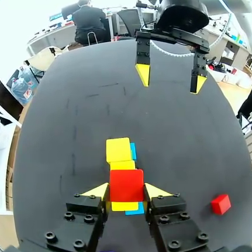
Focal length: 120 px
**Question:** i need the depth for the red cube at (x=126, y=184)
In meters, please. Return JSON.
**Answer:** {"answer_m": 0.104}

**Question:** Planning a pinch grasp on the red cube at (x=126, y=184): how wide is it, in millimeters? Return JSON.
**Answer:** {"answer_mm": 30}

